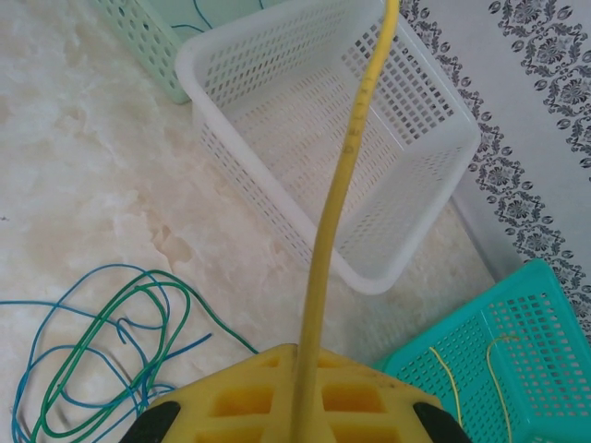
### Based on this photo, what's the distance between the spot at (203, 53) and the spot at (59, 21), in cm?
Approximately 16.8 centimetres.

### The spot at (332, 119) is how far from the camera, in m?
Approximately 0.490 metres.

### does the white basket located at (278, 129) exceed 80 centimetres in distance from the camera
No.

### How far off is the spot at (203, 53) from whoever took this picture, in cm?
Approximately 29.3 centimetres.

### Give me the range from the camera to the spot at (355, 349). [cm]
Approximately 40.1 centimetres.

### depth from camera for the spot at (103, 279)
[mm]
Approximately 294 millimetres.

